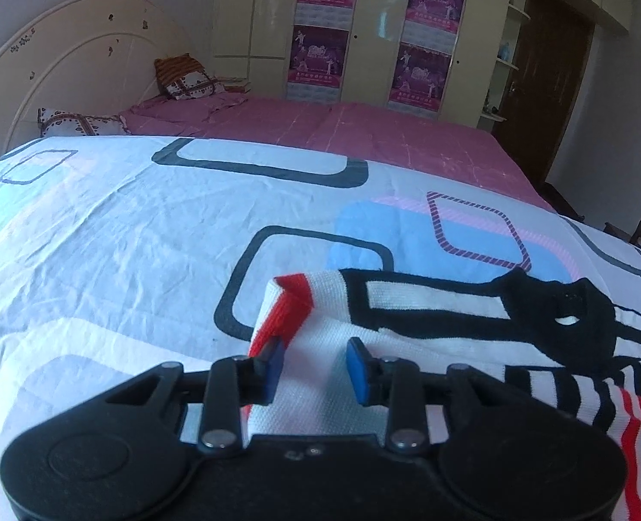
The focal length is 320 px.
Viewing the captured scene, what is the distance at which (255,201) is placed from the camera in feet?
0.871

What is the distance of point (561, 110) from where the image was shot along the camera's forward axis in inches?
82.27

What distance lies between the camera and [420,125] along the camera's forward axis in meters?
1.435

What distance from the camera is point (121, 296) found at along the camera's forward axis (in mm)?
166

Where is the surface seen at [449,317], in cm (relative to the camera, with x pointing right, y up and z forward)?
(8.3, -3.6, 18.7)

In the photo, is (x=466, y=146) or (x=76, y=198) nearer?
(x=76, y=198)

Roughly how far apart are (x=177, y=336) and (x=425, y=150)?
1190mm

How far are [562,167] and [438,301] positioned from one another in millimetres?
3352

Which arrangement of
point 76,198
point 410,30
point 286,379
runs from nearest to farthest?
point 286,379
point 76,198
point 410,30

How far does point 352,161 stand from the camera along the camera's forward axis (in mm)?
367

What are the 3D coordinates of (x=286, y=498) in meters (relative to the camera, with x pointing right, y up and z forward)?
(-0.005, -0.040, 0.042)

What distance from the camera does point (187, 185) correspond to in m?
0.272

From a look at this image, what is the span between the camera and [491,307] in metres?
0.200

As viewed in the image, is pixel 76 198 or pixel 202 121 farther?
pixel 202 121

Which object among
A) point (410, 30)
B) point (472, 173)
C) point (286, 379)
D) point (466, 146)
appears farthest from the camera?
point (410, 30)

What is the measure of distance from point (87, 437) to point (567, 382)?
0.236 m

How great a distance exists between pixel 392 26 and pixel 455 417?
91.69 inches

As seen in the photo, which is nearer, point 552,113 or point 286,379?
point 286,379

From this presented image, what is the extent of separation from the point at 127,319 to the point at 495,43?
101.52 inches

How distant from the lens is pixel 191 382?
8.3 cm

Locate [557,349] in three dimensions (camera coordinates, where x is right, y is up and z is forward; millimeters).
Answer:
(172, -64, 174)

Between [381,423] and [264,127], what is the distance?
4.171ft

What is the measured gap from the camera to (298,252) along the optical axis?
0.730 feet
